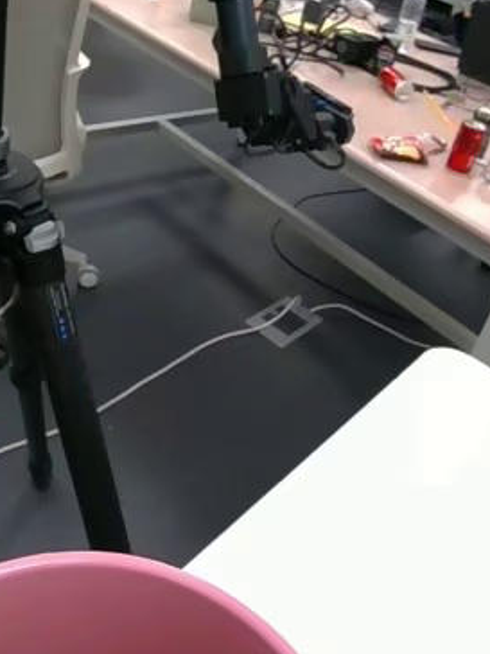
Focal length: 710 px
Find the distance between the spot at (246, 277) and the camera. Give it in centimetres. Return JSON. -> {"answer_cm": 229.9}
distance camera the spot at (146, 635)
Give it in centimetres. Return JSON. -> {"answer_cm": 25.9}
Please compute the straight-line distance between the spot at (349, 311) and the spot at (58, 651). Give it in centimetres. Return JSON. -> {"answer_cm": 203.6}
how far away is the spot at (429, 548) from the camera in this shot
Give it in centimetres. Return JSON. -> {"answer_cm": 55.5}
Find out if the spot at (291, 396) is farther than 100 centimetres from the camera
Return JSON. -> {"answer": true}
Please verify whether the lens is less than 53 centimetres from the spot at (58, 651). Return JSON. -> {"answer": true}
